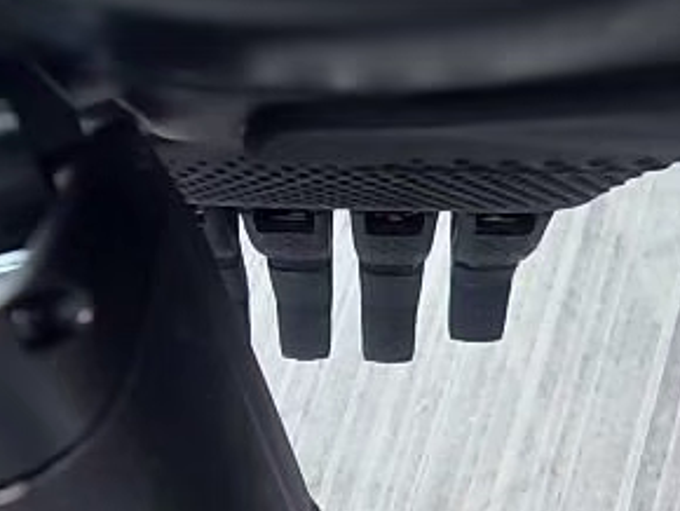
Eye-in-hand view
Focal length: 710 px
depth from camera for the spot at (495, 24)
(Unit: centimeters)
5.6 centimeters.
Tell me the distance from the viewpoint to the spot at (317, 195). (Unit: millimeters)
94 millimeters.
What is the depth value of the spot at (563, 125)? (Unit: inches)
2.7 inches.
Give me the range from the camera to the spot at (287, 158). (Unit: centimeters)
7.5 centimeters.
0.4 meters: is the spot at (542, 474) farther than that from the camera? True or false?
True.
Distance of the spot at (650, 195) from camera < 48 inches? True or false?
True.
